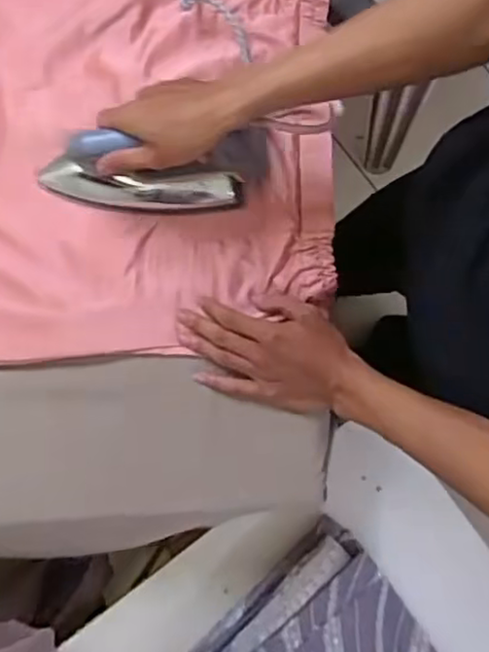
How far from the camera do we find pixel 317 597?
73.0 cm

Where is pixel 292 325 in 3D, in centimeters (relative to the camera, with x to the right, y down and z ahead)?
(4.4, -0.3, 61.3)

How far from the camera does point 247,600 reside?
2.418 feet

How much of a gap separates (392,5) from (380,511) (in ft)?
1.732

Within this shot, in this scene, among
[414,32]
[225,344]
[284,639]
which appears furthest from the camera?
[284,639]

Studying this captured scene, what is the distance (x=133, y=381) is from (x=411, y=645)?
0.382 m

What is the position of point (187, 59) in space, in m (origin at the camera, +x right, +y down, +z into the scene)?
(-0.059, -0.272, 0.652)

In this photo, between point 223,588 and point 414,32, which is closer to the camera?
point 414,32

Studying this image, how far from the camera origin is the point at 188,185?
649 mm

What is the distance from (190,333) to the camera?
2.100 ft

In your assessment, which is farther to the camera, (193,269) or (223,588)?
(223,588)

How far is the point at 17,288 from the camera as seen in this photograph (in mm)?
657

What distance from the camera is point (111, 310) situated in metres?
0.650

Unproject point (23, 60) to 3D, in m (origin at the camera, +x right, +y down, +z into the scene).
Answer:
(-0.227, -0.273, 0.667)

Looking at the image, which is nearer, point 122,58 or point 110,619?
point 122,58

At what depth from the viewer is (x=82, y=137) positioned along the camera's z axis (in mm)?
576

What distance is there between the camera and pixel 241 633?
0.727 metres

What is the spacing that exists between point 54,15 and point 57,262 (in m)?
0.257

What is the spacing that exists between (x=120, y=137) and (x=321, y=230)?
8.11 inches

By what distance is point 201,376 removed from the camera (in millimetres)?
643

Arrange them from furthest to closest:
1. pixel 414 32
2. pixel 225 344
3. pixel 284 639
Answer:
pixel 284 639
pixel 225 344
pixel 414 32

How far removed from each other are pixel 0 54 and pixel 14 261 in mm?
214

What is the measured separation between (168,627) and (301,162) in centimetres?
48.4
